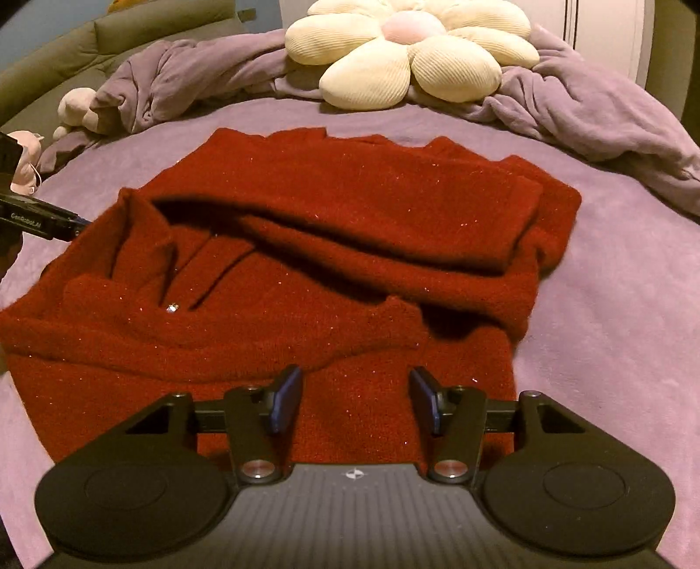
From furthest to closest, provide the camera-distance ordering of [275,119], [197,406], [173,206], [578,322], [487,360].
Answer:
[275,119]
[173,206]
[578,322]
[487,360]
[197,406]

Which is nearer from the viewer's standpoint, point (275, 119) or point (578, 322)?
point (578, 322)

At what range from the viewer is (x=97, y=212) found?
15.27 inches

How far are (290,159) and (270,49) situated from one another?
586mm

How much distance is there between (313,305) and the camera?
0.206 m

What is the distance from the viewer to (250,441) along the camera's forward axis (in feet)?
0.218

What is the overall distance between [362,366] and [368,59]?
569 mm

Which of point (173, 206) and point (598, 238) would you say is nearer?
point (598, 238)

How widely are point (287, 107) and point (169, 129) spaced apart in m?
0.318

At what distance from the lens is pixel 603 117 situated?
0.301 metres

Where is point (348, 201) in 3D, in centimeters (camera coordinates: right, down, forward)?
(-0.4, -7.2, 24.1)

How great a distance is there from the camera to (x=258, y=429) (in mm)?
72

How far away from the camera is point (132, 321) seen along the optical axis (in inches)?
6.61

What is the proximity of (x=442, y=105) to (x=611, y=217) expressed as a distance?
13.86 inches

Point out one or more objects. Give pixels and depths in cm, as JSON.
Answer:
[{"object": "cream flower-shaped cushion", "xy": [411, 48], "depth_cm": 48.3}, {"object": "sweater", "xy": [350, 210], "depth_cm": 23.4}]

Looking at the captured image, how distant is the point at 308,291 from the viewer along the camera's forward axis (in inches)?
8.46

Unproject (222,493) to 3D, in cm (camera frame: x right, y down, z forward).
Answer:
(-2.4, 3.5, 4.7)

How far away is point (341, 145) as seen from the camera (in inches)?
11.52
